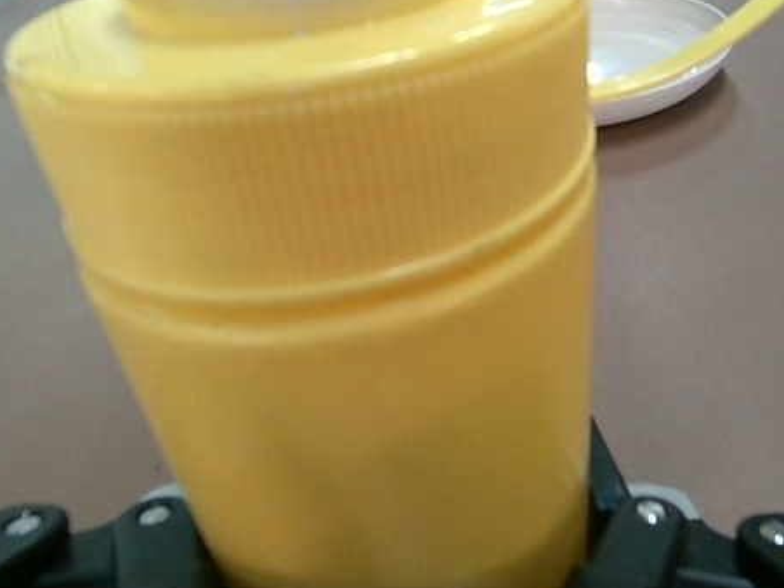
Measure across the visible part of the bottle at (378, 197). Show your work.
Physical size ≈ 6.3 cm
Opposite edges: (58, 197), (594, 197)
Size in the image = 594 − 58 = 536 px
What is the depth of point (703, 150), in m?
0.343
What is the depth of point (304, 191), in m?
0.068
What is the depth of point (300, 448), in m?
0.080
